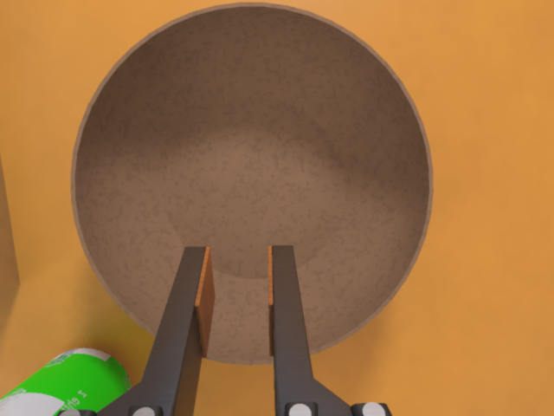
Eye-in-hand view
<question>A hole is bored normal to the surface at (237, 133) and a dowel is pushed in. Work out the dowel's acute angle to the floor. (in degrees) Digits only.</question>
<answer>90</answer>
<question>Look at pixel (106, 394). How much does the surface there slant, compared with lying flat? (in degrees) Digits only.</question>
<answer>90</answer>
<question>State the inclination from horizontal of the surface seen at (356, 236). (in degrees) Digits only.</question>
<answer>35</answer>
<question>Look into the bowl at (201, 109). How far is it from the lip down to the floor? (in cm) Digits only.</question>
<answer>4.5</answer>
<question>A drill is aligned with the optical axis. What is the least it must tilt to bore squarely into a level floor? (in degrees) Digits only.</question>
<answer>3</answer>
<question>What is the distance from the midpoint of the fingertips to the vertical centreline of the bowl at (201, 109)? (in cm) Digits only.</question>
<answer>3.3</answer>
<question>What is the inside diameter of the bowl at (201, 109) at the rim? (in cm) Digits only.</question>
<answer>16.1</answer>
